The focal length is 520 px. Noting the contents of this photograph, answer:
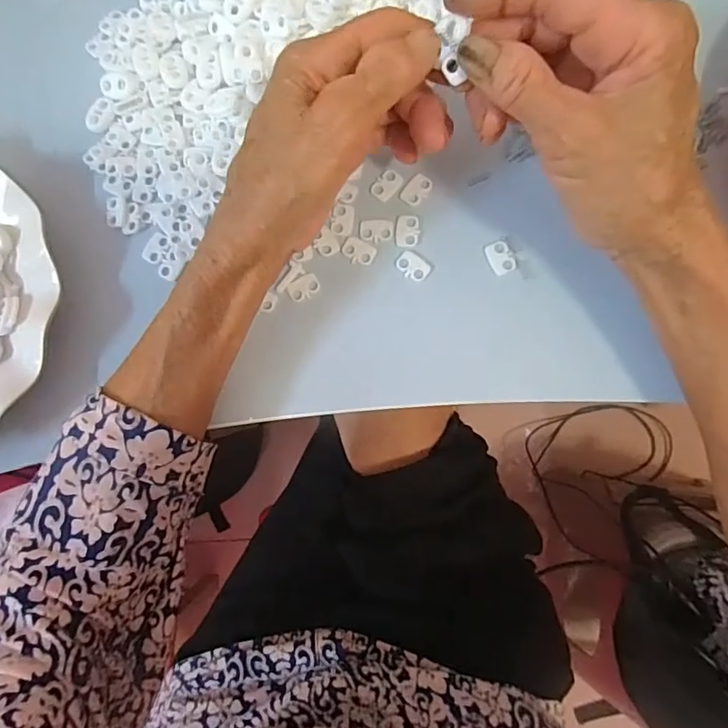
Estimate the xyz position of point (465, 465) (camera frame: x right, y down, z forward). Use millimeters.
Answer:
(80, 82, 436)

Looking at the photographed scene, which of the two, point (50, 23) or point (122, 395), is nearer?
point (122, 395)

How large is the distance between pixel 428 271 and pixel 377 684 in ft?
0.877

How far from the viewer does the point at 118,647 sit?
26.0 centimetres

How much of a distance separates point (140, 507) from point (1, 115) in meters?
0.261

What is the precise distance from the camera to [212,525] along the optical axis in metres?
0.998

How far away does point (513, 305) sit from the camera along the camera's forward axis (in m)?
0.289

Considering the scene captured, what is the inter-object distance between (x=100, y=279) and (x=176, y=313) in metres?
0.092

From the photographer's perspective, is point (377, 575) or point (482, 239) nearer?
point (482, 239)

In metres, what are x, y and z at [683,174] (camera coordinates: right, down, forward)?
(0.120, -0.072, 0.208)

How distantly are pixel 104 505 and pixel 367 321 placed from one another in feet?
0.531

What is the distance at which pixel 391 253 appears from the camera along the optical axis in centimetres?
29.1

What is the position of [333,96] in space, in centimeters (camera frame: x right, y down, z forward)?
(-1.3, -10.8, 20.8)

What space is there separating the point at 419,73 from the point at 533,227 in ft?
0.356

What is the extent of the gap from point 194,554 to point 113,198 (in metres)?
0.847

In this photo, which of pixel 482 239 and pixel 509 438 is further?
pixel 509 438

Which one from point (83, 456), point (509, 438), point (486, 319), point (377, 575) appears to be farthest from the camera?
point (509, 438)

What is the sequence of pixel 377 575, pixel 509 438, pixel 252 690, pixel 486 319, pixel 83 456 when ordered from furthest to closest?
pixel 509 438 → pixel 377 575 → pixel 252 690 → pixel 486 319 → pixel 83 456

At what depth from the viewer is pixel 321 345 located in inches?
11.49

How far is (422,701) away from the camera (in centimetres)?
34.8

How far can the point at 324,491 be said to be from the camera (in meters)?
0.473

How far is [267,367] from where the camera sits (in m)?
0.287

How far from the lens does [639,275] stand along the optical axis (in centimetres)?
23.9
